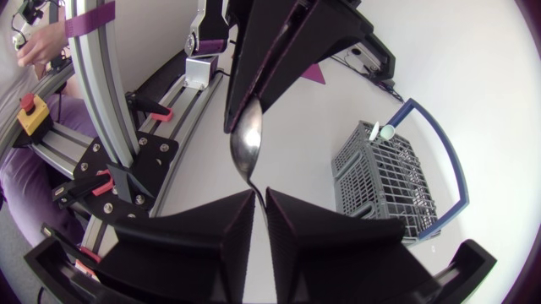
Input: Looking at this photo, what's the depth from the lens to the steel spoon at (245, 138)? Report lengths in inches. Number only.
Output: 3.3
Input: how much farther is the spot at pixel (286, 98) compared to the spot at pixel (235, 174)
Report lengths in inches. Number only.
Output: 7.8
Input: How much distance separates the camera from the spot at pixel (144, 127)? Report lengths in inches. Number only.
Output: 11.5
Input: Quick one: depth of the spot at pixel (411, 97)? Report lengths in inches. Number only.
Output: 31.0
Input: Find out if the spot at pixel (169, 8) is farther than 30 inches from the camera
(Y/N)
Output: Y
